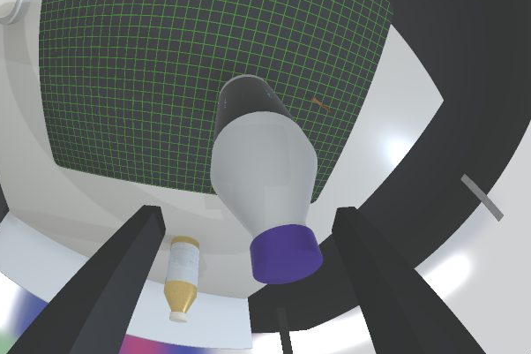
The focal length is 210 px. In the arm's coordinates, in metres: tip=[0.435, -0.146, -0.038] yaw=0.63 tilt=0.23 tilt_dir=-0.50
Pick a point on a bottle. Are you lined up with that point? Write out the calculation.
Bottle: pixel (265, 178)
Spot straight below the gripper: (241, 159)
Gap right in the image ≈ 0.011 m
Gap up in the image ≈ -0.002 m
Image right, in the arm's axes = (cos(yaw), sin(yaw)) = (cos(0.63), sin(0.63)) = (0.808, 0.589)
Image up, in the arm's axes = (-sin(yaw), cos(yaw)) = (-0.589, 0.808)
Move = gap right × image right + gap up × image up = 0.011 × (0.808, 0.589) + (-0.002) × (-0.589, 0.808) = (0.010, 0.005) m
Target = tip + move = (0.435, -0.146) + (0.010, 0.005) = (0.445, -0.141) m
Length of the move = √(0.010² + 0.005²) = 0.011 m
Lined up (within 0.02 m)? 0.011 < 0.02, so yes
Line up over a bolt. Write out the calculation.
Bolt: pixel (319, 103)
Spot straight below the gripper: (241, 159)
Gap right in the image ≈ 0.112 m
Gap up in the image ≈ -0.022 m, ignoring height (the point only appears above the landing spot because of the viewpoint)
Image right, in the arm's axes = (cos(yaw), sin(yaw)) = (cos(0.63), sin(0.63)) = (0.808, 0.589)
Image up, in the arm's axes = (-sin(yaw), cos(yaw)) = (-0.589, 0.808)
Move = gap right × image right + gap up × image up = 0.112 × (0.808, 0.589) + (-0.022) × (-0.589, 0.808) = (0.103, 0.048) m
Target = tip + move = (0.435, -0.146) + (0.103, 0.048) = (0.538, -0.098) m
Length of the move = √(0.103² + 0.048²) = 0.114 m
Lined up already (within 0.02 m)? 0.114 ≥ 0.02, so no
